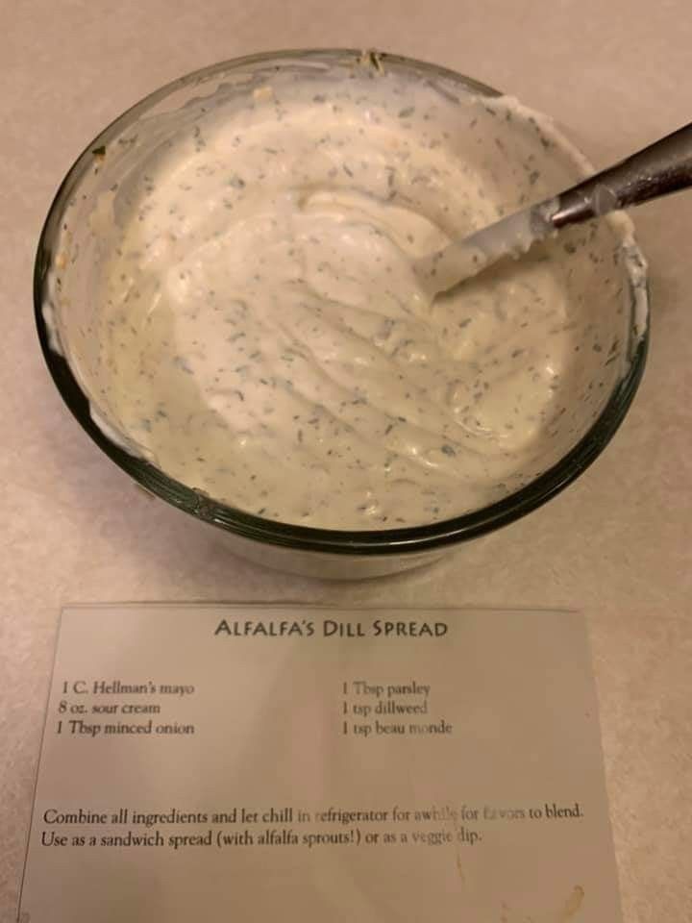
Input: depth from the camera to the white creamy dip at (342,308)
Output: 38.6 cm
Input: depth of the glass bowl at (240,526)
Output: 30.5 cm
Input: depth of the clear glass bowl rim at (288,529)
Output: 30.3 cm
